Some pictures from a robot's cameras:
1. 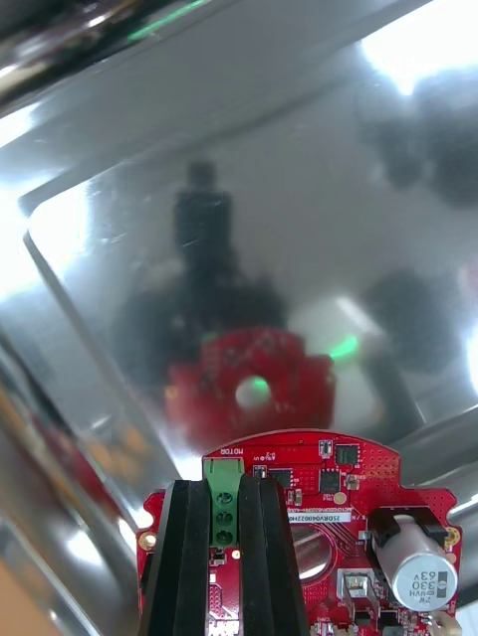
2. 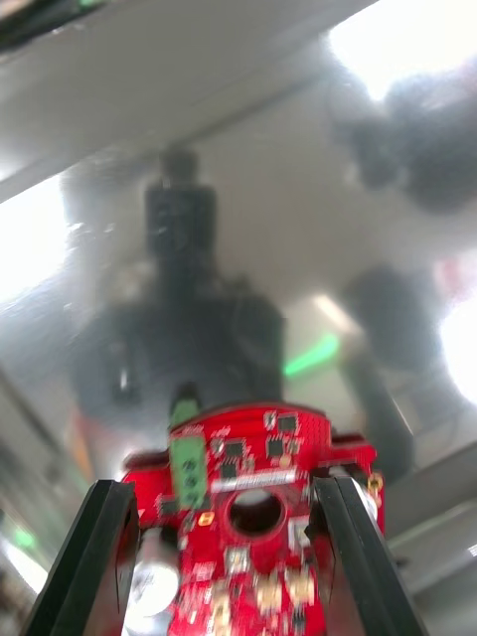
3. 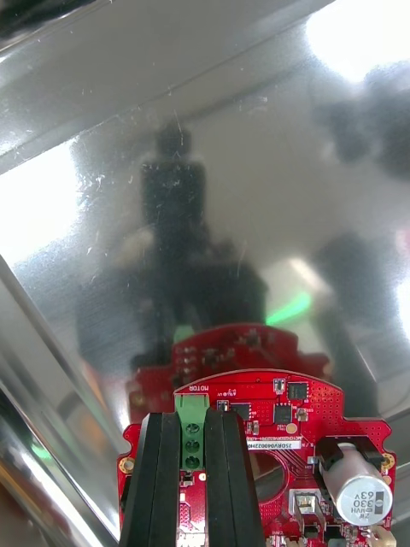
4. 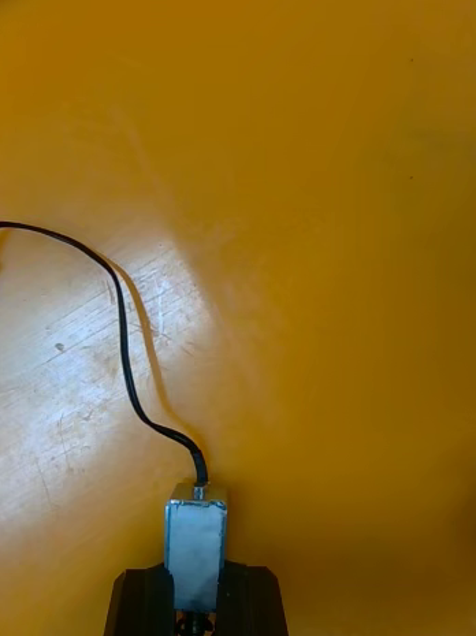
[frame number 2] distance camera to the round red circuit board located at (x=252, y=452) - 0.13m.
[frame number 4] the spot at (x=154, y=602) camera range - 0.09m.
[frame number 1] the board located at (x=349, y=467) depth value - 0.11m.
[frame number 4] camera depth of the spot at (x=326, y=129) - 0.10m.
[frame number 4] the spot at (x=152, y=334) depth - 0.11m.
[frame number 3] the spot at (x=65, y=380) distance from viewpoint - 0.12m.
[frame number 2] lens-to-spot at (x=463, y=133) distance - 0.11m.
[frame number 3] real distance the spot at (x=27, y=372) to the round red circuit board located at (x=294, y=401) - 0.09m.
